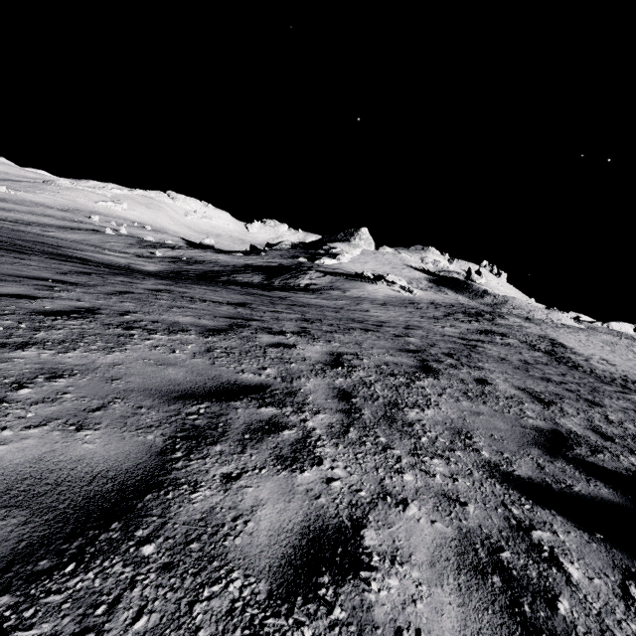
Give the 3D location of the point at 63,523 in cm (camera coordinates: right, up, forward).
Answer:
(-119, -96, 149)

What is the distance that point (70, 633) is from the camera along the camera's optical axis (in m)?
1.11

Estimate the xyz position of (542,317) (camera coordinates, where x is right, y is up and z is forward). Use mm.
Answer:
(34574, 77, 49062)

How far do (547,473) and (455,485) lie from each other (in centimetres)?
128

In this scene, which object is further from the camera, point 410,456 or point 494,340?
point 494,340

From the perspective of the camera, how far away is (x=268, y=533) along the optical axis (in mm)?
1706

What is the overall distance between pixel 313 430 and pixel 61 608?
196 centimetres

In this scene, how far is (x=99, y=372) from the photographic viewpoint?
9.96 feet

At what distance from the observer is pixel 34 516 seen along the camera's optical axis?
1.49m

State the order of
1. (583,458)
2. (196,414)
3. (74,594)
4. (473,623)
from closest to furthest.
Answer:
(74,594) → (473,623) → (196,414) → (583,458)

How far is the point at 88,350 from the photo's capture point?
347 cm

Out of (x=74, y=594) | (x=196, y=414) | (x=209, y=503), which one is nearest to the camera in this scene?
(x=74, y=594)

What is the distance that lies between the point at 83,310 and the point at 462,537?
5.58 metres

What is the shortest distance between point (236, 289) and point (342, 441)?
532 inches

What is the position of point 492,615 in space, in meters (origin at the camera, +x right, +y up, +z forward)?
(0.84, -1.44, 1.54)

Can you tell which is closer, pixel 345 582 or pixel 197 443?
pixel 345 582

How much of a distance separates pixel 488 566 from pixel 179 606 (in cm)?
165

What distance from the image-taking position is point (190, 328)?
531 cm

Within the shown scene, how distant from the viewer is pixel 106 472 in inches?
72.8

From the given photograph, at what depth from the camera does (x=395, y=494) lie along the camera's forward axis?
7.48ft

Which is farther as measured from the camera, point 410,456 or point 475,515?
point 410,456

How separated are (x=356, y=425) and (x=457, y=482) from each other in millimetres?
1002

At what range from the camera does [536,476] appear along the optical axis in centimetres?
302
